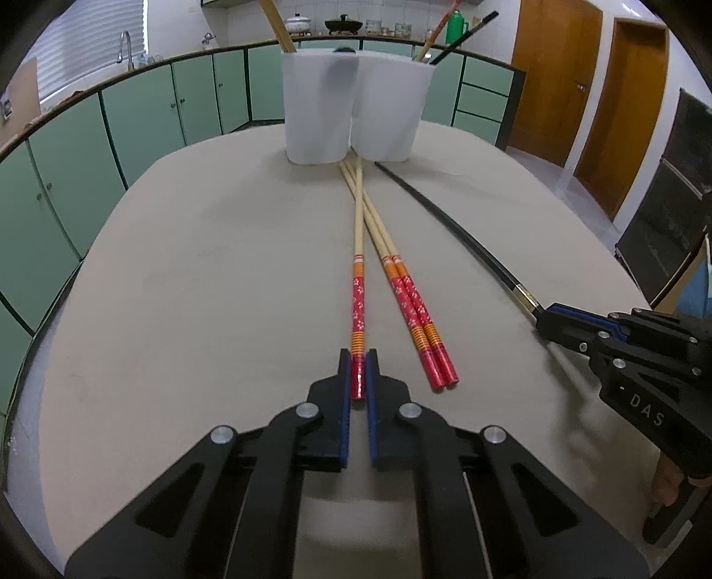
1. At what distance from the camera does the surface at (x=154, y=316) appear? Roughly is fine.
About 135 millimetres.
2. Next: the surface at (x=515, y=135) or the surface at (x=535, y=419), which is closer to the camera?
Closer: the surface at (x=535, y=419)
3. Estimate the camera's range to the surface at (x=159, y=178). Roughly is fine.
Maybe 253 millimetres.
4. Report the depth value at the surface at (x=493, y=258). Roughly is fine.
171 millimetres or so.
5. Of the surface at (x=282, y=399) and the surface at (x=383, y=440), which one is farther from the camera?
The surface at (x=282, y=399), I'd say.
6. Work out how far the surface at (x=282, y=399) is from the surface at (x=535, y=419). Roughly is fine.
Approximately 128 millimetres.
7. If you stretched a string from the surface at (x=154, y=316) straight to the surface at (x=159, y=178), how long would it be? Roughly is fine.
About 231 millimetres apart.
